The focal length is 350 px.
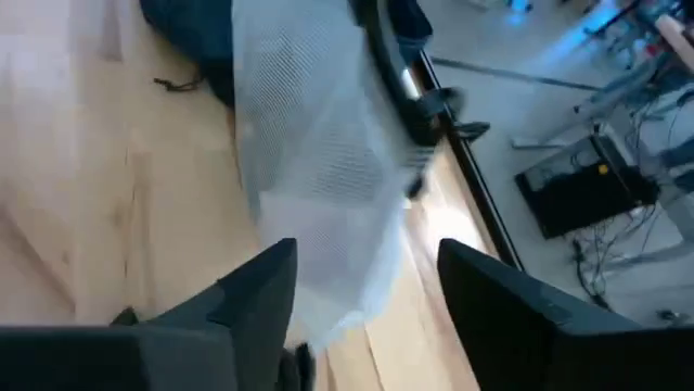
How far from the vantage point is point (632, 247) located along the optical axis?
7.642 feet

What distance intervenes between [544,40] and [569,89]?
66.1 cm

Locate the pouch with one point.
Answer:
[315,163]

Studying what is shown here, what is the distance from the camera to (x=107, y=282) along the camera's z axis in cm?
27.7

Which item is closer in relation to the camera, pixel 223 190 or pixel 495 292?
pixel 495 292

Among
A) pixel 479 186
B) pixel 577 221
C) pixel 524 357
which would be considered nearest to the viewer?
pixel 524 357

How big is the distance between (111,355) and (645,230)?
9.834 feet

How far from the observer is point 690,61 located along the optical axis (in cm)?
167.6

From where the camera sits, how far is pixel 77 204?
0.29m

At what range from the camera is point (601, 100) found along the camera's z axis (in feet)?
8.09

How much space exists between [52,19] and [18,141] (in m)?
0.15

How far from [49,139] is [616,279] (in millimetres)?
3097

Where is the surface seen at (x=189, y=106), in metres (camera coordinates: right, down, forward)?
(-0.168, -0.095, 0.377)

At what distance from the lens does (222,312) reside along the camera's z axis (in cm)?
6.2

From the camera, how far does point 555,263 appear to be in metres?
2.24

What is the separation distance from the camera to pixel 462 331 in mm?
87

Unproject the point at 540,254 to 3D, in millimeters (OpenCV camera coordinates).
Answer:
(1229, 372, 2202)

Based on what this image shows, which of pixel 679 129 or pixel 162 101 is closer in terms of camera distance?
pixel 162 101
